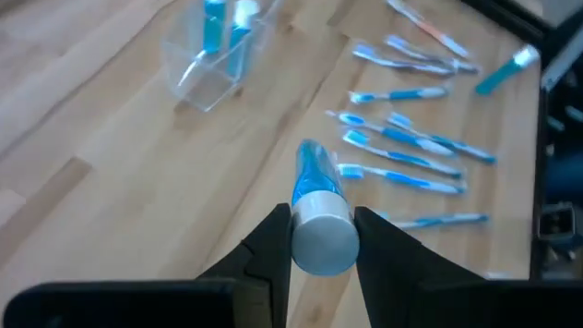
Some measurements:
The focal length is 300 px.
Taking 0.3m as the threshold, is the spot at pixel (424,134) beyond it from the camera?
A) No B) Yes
B
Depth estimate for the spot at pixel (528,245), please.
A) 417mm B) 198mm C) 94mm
A
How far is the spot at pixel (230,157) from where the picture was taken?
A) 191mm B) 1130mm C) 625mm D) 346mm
D
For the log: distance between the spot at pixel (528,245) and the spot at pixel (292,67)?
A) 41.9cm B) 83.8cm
A
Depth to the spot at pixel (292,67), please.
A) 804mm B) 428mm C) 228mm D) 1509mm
B
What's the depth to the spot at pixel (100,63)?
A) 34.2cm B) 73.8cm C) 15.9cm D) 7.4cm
A
